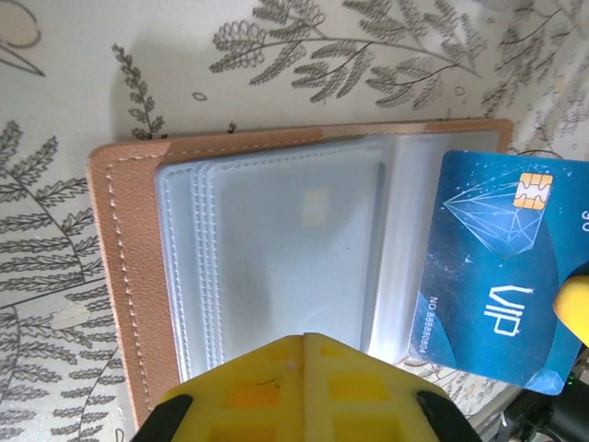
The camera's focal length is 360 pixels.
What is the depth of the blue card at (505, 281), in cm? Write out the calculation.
Real size ≈ 7.7 cm
Edges: (488, 377), (529, 157)
Apparent size = sqrt((529 - 488)^2 + (377 - 157)^2) = 224 px
Depth = focal length * real size / apparent size = 360 * 7.7 / 224 = 12.4 cm
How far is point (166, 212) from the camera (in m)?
0.08
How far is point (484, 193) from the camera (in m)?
0.12
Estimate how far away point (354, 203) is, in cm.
10.4
